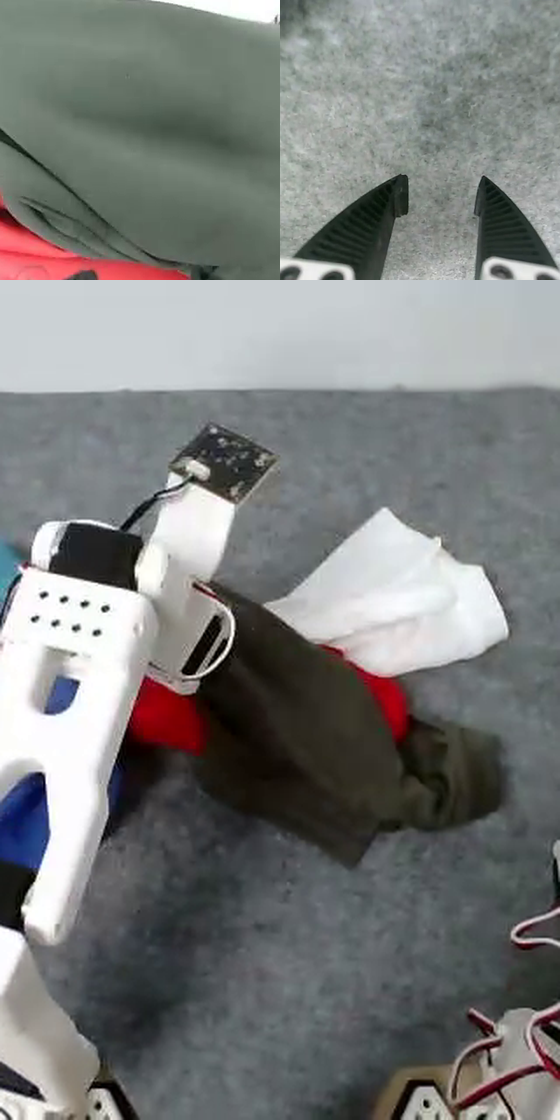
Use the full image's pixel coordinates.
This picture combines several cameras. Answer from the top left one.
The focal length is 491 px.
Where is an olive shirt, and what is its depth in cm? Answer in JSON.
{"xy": [190, 151], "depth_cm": 14.3}
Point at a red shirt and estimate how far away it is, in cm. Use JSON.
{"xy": [38, 259], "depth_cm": 14.8}
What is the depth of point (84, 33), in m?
0.138
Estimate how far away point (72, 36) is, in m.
0.138
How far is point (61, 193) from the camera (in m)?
0.140
